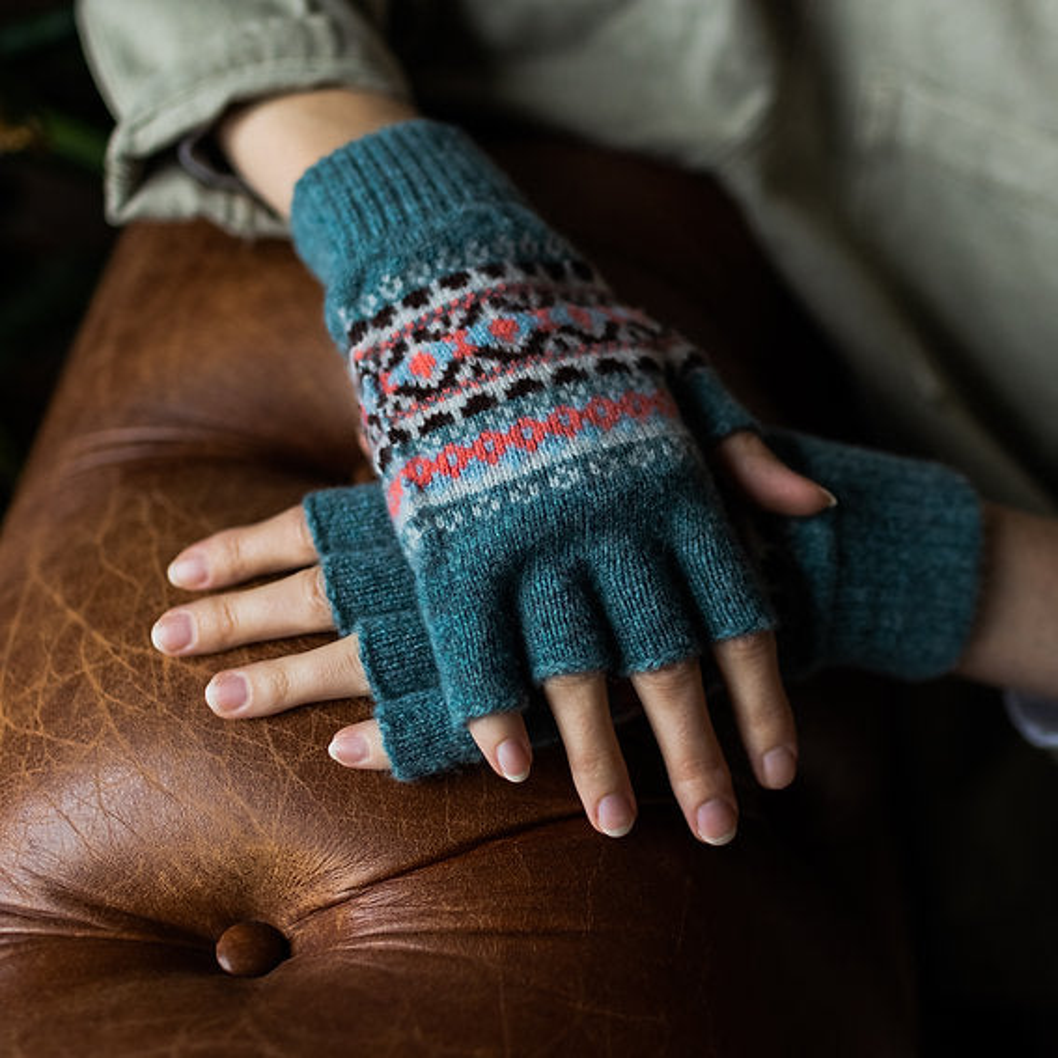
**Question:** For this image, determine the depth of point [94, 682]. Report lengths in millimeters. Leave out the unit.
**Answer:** 398

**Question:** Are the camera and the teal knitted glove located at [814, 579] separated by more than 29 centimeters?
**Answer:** Yes

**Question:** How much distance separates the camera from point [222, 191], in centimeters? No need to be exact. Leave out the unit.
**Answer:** 50

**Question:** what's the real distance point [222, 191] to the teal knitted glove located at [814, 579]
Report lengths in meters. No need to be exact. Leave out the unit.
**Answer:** 0.23

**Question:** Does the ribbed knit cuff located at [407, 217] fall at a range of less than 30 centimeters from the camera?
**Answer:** No

